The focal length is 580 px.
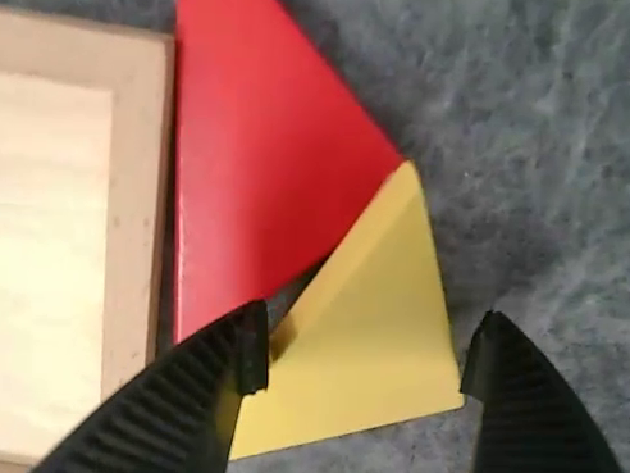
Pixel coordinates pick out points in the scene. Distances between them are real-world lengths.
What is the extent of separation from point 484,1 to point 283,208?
0.06m

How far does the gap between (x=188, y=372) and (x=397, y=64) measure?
0.234 feet

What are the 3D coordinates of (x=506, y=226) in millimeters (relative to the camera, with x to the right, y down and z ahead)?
(42, -2, 130)

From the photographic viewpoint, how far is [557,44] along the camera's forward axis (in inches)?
4.54

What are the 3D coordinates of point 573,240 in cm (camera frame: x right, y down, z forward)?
(5.7, 0.1, 13.1)

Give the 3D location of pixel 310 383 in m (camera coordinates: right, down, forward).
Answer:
(-0.001, 0.032, 0.129)

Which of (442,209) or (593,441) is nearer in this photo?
(593,441)

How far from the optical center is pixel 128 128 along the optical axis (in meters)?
0.11

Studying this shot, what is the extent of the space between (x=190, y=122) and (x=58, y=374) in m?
0.07

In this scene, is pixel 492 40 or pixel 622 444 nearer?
pixel 492 40

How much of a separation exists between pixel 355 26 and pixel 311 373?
0.07m

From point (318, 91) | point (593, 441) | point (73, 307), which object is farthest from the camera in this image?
point (73, 307)

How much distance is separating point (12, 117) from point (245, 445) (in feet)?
0.29

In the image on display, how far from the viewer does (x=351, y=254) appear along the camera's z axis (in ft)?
0.39

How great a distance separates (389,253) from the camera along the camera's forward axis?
0.382 feet

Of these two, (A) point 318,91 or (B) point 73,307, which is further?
(B) point 73,307

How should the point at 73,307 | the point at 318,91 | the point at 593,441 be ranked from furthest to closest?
the point at 73,307, the point at 318,91, the point at 593,441

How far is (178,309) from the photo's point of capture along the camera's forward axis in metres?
0.13

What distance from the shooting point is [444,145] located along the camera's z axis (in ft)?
0.40

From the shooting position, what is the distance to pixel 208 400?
0.317 feet

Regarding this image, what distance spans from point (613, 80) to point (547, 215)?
0.03 meters

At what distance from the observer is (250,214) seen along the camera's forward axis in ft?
0.40

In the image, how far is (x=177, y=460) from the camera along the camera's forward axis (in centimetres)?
8.4
